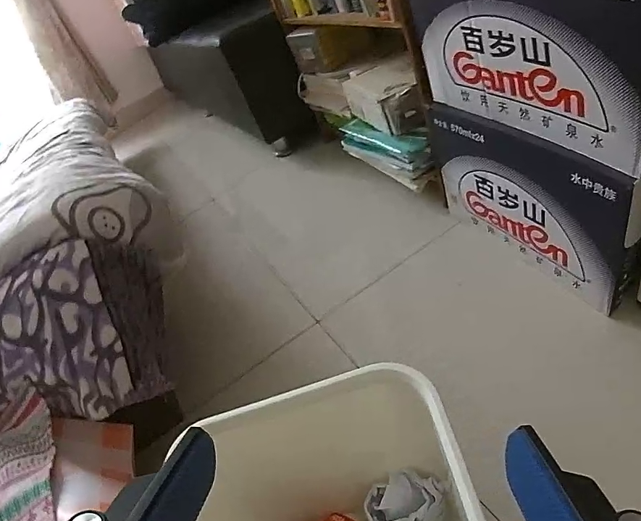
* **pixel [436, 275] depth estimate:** 72.9 cm
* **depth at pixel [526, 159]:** 54.5 cm
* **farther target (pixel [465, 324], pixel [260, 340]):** pixel [260, 340]
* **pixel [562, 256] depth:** 58.3 cm
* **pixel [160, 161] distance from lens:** 159.4 cm
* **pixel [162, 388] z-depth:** 54.5 cm
